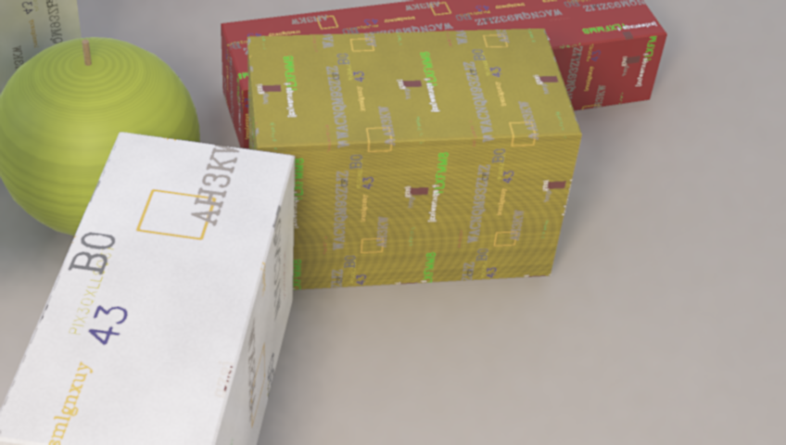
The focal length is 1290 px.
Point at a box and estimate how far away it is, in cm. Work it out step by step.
Position in the image: (417, 152)
Opposite edges: (295, 162), (577, 154)
Apparent size = √((577 − 295)² + (162 − 154)²) = 282 px
Actual size ≈ 10.2 cm
Distance from the camera = focal length × actual size / apparent size = 1290 × 10.2 / 282 = 46.7 cm
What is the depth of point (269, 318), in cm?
43.4
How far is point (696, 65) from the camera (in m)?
0.62
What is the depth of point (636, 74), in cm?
58.1
